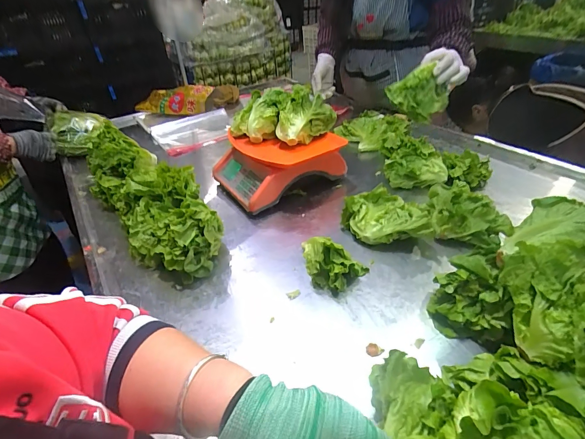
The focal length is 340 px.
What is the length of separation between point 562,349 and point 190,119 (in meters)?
1.347

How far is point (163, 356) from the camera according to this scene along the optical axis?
0.933 feet

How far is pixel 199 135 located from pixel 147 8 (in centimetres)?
108.8

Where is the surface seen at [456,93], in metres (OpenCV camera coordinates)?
(0.814, -0.622, 1.685)

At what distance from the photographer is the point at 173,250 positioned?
2.115ft

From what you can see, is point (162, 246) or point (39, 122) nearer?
point (162, 246)

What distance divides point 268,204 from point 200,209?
0.203 metres

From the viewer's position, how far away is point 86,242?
773mm

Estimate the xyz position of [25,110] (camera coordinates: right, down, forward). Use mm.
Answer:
(-836, -340, 1066)

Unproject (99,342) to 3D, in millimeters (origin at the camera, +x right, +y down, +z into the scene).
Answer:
(-162, 103, 286)

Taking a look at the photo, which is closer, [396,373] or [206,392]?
[206,392]

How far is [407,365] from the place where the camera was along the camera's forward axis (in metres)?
0.416

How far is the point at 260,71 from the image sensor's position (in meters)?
2.513

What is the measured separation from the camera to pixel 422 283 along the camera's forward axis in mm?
623

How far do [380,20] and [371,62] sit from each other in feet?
0.419

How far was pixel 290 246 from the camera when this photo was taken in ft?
2.443

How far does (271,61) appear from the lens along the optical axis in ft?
7.744

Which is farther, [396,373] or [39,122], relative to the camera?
[39,122]

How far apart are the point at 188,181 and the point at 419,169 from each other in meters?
0.556

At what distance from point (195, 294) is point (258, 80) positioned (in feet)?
7.370

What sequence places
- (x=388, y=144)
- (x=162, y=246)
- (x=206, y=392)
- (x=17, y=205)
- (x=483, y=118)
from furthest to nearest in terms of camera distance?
(x=483, y=118)
(x=17, y=205)
(x=388, y=144)
(x=162, y=246)
(x=206, y=392)

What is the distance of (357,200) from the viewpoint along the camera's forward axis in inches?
29.06

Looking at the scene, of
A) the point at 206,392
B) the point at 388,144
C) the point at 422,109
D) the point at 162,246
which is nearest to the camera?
the point at 206,392
